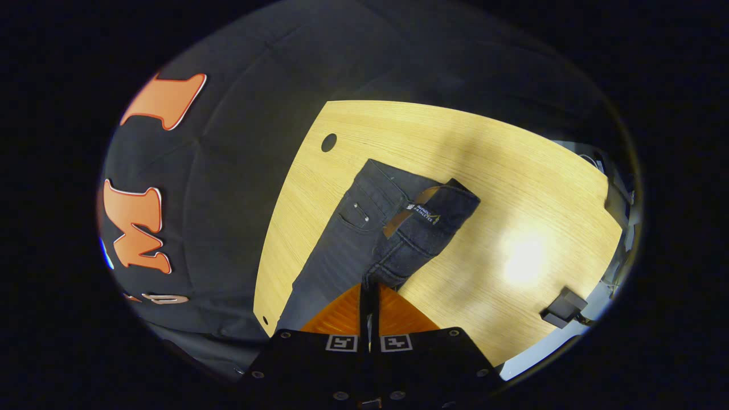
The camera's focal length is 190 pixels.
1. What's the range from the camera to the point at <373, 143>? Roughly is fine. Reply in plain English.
Roughly 335 mm from the viewpoint.
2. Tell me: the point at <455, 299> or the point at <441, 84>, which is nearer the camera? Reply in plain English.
The closer one is the point at <455, 299>.
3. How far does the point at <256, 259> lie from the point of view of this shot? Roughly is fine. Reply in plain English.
Somewhere near 556 mm.
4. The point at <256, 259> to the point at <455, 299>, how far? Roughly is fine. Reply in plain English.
Looks like 633 mm.
